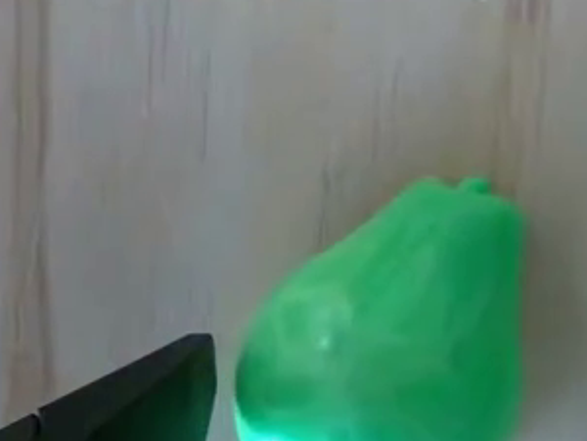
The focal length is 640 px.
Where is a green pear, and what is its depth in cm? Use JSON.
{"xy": [386, 379], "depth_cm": 8.9}
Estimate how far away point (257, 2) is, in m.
0.110
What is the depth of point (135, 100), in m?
0.112
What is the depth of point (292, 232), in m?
0.112
